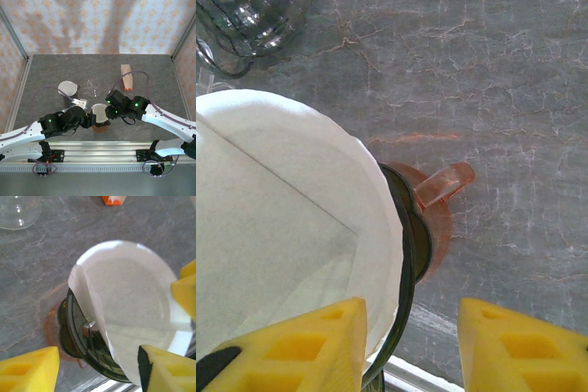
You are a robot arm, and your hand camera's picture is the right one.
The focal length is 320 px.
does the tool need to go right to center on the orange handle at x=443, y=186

Yes.

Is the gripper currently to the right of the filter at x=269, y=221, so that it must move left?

Yes.

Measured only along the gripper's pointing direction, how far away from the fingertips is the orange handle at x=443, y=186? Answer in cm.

I'd say 10.7 centimeters.

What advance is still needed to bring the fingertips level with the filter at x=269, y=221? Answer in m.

Roughly 0.048 meters.

